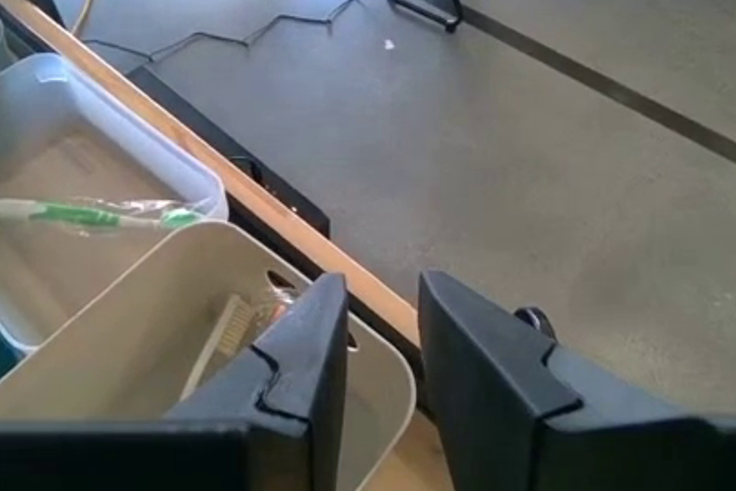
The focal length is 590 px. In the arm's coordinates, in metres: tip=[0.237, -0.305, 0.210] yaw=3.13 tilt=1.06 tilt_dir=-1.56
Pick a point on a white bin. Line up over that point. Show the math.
White bin: at (108, 371)
Where the gripper would land: below the image
Error right in the image: about -0.130 m
Error up in the image: about 0.061 m
Image right, in the arm's axes = (cos(yaw), sin(yaw)) = (cos(3.13), sin(3.13)) = (-1.000, 0.012)
Image up, in the arm's axes = (-sin(yaw), cos(yaw)) = (-0.012, -1.000)
Move = error right * image right + error up * image up = -0.130 * (-1.000, 0.012) + 0.061 * (-0.012, -1.000) = (0.129, -0.063) m
Goal = tip + move = (0.237, -0.305) + (0.129, -0.063) = (0.366, -0.368) m
Length of the move = sqrt(0.129^2 + (-0.063)^2) = 0.144 m
Lined up already (within 0.02 m)? 0.144 >= 0.02, so no
